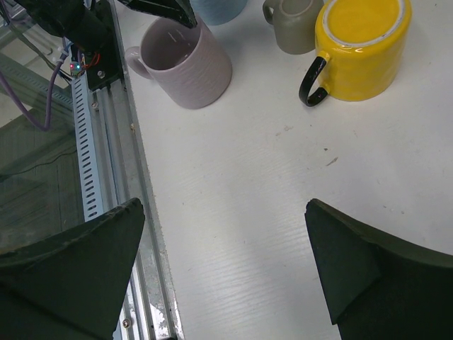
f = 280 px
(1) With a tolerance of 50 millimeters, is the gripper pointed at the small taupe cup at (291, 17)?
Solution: no
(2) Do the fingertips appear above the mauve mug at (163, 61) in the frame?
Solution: no
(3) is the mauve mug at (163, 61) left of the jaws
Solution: yes
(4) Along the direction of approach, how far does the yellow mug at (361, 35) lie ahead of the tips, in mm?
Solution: 176 millimeters
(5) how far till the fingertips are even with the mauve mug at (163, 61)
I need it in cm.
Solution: 27.2 centimeters
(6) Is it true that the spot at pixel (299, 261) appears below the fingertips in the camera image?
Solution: yes
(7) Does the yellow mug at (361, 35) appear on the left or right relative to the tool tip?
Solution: right
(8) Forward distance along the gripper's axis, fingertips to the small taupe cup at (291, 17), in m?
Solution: 0.261 meters
